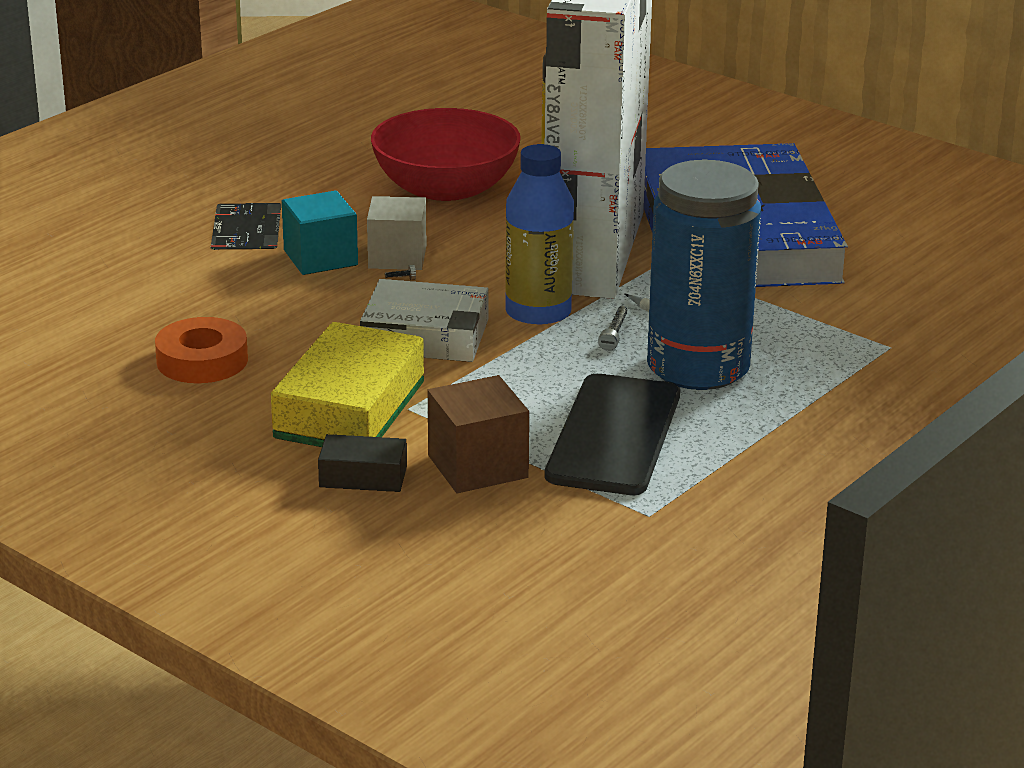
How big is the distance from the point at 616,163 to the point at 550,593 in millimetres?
417

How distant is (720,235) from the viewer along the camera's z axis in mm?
1562

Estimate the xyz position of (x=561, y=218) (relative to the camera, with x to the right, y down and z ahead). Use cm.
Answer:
(3.7, -12.4, 167.8)

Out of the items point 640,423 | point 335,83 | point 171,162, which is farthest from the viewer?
point 335,83

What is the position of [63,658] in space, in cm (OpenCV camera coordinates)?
(-56.7, 34.7, 283.9)

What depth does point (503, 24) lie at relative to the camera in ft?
7.448

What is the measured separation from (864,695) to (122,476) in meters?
0.665

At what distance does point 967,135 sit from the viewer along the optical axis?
78.97 inches

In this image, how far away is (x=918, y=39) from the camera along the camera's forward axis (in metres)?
2.000

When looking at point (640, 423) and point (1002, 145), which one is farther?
point (1002, 145)

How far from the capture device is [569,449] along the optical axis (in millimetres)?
1541

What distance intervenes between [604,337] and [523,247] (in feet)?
0.301

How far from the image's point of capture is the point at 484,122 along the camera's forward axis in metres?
1.954

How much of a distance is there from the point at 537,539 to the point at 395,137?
1.933 feet

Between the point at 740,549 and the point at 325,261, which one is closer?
the point at 740,549

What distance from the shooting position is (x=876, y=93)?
80.75 inches

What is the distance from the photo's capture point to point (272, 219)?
1.871 m

